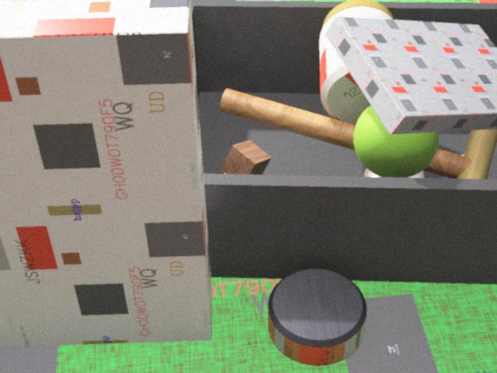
In the comparison between the can near 316,316 and the spot at 430,19, the closer to the camera is the can near 316,316.
In this photo, of the box near 421,72 and the spot at 272,168, the more distant one is the spot at 272,168.
For the spot at 351,172 versus the block near 245,159, the deeper object is the spot at 351,172.
Along the camera's viewing axis, the spot at 17,361 is 0.691 meters out.
